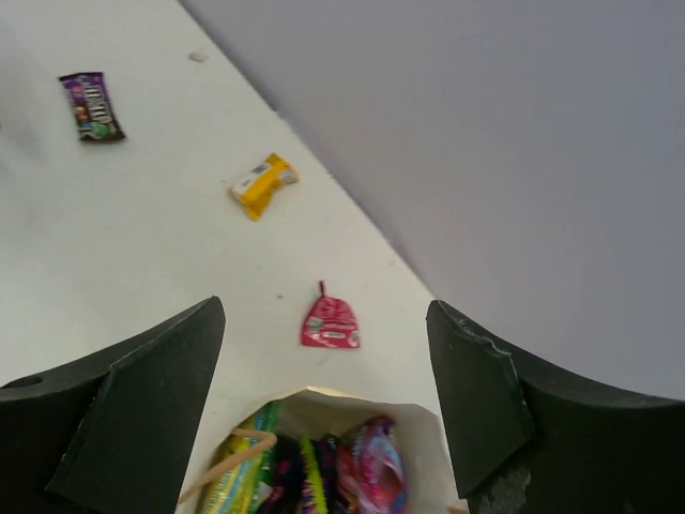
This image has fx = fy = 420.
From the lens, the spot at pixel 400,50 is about 20.7 in away.
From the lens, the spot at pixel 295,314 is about 24.2 in away.
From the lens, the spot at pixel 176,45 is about 29.3 in away.
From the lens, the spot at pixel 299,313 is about 24.3 in away.
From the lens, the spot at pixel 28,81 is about 24.2 in away.
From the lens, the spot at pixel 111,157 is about 24.1 in away.
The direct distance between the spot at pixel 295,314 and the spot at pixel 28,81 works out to 20.7 in.
